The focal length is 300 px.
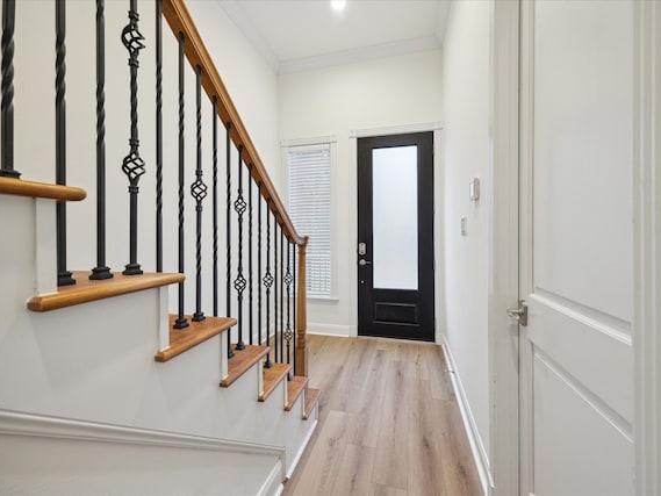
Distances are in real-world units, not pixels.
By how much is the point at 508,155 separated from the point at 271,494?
181 centimetres

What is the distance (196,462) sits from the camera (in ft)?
3.06

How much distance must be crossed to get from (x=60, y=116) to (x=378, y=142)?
10.5 feet

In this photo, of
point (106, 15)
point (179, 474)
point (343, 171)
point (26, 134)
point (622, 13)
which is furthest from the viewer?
point (343, 171)

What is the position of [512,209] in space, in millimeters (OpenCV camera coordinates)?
(733, -155, 1189)

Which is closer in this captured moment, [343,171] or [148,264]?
[148,264]

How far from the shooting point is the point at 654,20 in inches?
18.8

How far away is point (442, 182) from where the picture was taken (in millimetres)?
3227

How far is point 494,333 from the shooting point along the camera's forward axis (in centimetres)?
123

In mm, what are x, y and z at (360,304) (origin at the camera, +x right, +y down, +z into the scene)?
(362, 680, 3540)

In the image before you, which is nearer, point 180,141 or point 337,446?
point 180,141

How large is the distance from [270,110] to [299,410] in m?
3.25

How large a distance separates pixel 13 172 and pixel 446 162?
315 centimetres

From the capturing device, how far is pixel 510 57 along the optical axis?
1.18 metres

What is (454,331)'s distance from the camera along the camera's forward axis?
8.31ft

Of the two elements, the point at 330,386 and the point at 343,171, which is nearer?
the point at 330,386

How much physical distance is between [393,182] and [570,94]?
103 inches

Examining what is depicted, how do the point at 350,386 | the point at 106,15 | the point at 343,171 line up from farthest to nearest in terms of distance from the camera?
the point at 343,171 > the point at 350,386 > the point at 106,15

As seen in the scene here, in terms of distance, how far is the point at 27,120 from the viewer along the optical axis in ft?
4.16

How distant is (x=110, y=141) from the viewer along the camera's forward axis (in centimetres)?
166

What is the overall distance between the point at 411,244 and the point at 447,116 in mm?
1348

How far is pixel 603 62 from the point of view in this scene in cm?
69

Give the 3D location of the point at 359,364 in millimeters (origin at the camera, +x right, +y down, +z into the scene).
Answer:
(278, 1112, 2831)
